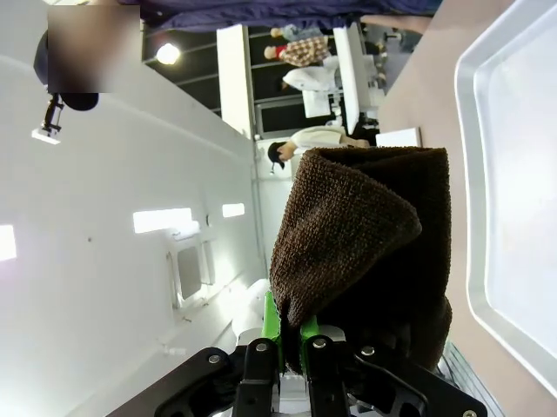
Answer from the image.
For the surface at x=174, y=71 versus the surface at x=156, y=187, the deeper object is the surface at x=174, y=71.
The scene depth at the surface at x=138, y=297 is 2.41 m.
Of the surface at x=170, y=142 and the surface at x=129, y=274, the one sitting further away is the surface at x=170, y=142.
The surface at x=452, y=169 lies at a distance from the surface at x=167, y=150 of about 3.08 m.
Along the camera's viewing axis, the surface at x=452, y=169 is 0.49 m out.
The surface at x=129, y=274 and the surface at x=174, y=71 are 4.71 m apart.
The estimated depth of the surface at x=167, y=150 from the camera is 3.14 m.
